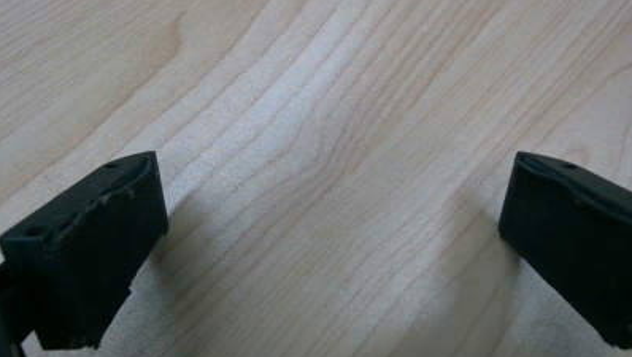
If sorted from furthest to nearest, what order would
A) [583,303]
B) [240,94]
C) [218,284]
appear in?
[240,94], [218,284], [583,303]

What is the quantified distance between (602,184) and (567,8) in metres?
0.095

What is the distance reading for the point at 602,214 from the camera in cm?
6.3

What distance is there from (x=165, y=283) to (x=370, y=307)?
0.053 meters

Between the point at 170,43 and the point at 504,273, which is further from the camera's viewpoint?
the point at 170,43

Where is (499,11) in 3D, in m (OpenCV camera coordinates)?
(0.067, -0.061, 0.126)

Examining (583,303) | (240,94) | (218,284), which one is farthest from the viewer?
(240,94)

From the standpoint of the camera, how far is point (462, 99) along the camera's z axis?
0.112 meters

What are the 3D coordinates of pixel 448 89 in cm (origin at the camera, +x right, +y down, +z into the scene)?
(4.3, -2.9, 11.3)

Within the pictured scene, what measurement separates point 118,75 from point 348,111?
7.6 cm

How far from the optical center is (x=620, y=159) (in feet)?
0.347

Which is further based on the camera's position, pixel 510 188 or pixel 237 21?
pixel 237 21

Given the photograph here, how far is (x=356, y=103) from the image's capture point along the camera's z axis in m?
0.110

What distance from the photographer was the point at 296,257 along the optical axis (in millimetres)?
92

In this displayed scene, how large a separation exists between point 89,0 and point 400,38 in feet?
0.374

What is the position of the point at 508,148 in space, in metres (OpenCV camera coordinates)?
(0.059, -0.009, 0.106)

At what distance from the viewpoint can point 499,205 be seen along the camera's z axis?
9.9 cm

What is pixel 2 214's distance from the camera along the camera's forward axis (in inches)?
3.65

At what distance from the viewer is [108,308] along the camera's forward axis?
63mm

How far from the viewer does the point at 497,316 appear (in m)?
0.088

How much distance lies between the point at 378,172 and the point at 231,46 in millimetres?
66

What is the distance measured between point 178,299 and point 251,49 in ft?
0.267
